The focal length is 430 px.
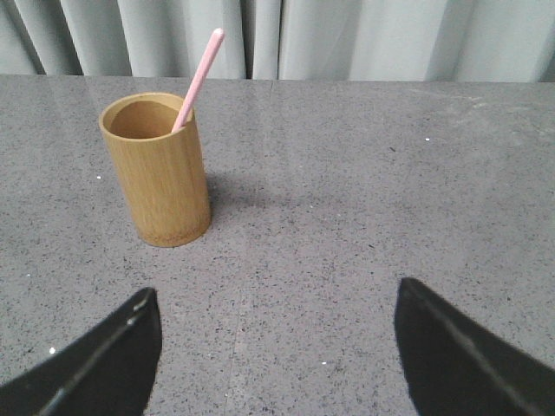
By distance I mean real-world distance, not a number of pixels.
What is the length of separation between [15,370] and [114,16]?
55.2 cm

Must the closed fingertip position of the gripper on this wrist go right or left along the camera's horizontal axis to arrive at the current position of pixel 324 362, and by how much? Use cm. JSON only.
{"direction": "right", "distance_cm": 3.6}

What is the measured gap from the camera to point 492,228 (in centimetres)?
43.9

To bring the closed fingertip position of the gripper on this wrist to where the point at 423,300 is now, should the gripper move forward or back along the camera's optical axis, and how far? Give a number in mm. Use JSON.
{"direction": "back", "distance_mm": 19}

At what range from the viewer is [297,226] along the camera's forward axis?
0.445 metres

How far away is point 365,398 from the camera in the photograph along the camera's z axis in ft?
1.031

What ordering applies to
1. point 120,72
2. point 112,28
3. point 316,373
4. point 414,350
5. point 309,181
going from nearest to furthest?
1. point 414,350
2. point 316,373
3. point 309,181
4. point 112,28
5. point 120,72

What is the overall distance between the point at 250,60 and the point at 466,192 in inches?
15.65

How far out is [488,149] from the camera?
0.542 m

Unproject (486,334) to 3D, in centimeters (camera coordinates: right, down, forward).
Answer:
(4.1, 2.6, 8.4)

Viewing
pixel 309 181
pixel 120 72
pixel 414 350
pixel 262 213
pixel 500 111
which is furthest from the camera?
pixel 120 72

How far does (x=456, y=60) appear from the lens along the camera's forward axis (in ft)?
2.272

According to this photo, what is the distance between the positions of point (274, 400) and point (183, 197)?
18.5cm

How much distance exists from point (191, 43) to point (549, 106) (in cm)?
54.5

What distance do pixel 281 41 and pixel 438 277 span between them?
440 mm

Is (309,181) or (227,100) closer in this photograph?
(309,181)

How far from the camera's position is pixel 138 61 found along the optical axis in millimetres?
696

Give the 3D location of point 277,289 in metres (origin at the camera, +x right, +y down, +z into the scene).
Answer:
(0.002, 0.082, 0.387)

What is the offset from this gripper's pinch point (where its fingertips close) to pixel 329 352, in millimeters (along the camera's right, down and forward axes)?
(40, 91, 224)

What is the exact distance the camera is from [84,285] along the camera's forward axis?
392mm

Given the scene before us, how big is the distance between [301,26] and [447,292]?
440 mm

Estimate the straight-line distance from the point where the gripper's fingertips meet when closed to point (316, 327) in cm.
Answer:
25.4

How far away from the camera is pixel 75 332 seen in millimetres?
357

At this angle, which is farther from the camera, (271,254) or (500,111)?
(500,111)

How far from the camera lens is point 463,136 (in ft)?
1.851

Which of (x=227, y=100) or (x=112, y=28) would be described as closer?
(x=227, y=100)

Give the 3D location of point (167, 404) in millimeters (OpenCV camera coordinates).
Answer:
(-78, 150, 313)
